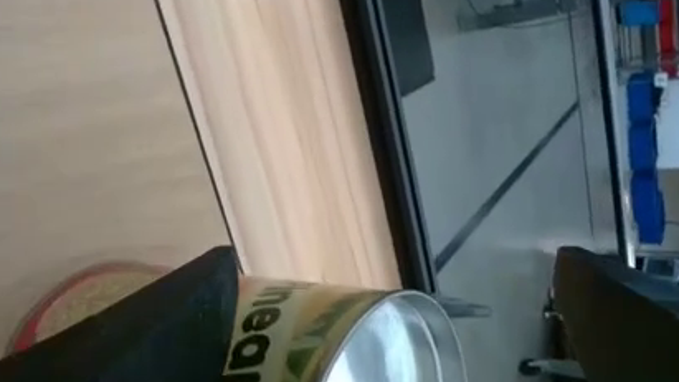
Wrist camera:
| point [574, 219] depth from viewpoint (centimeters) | 438.5 |
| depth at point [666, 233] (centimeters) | 499.0 |
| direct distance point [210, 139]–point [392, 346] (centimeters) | 16.8 |
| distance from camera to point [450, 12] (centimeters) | 249.4 |
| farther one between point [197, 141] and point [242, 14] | point [242, 14] |
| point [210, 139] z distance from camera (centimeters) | 25.7 |
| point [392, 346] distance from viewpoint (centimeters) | 11.7 |
